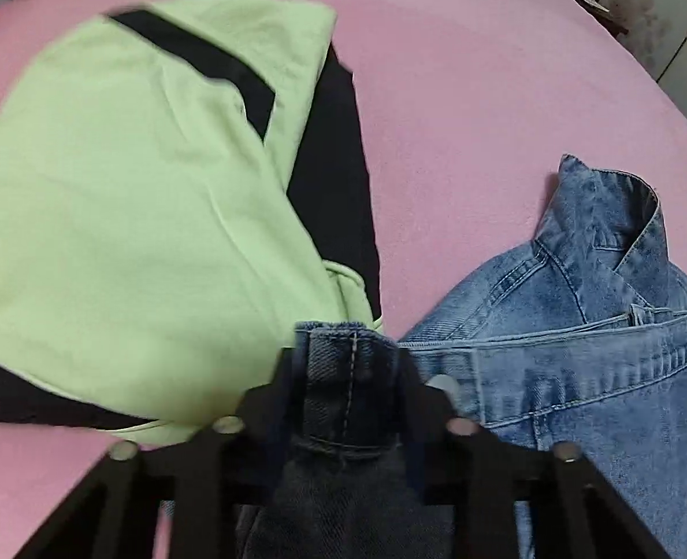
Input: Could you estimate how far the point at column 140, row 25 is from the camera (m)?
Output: 0.171 m or so.
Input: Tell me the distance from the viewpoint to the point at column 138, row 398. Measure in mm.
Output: I'd estimate 105 mm.
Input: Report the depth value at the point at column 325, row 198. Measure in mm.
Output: Depth: 146 mm.
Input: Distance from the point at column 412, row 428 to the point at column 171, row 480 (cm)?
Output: It's about 5.5 cm.
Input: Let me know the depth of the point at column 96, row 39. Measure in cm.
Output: Depth: 16.3 cm.
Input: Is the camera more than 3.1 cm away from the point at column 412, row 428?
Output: yes
